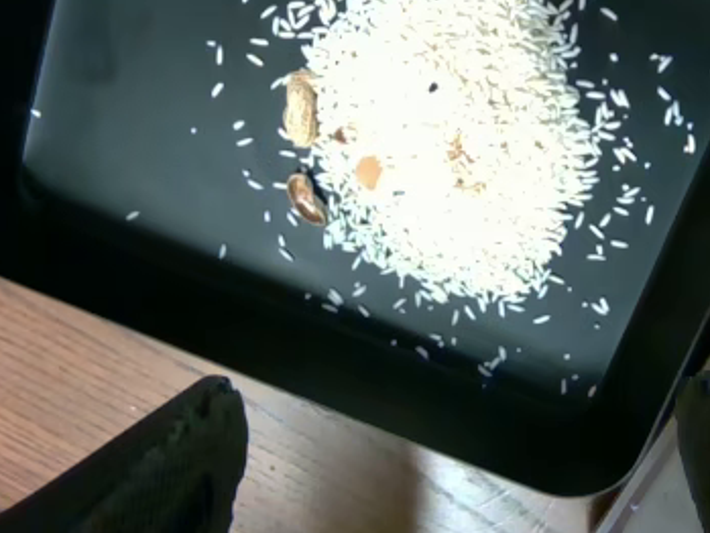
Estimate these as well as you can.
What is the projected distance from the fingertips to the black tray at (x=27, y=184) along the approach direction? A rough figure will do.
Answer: 0.17m or so.
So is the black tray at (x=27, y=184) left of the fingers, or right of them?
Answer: Going by the photo, left.
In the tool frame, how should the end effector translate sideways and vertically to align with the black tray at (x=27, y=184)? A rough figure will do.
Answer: You'd move 0.17m left and 0.05m down.
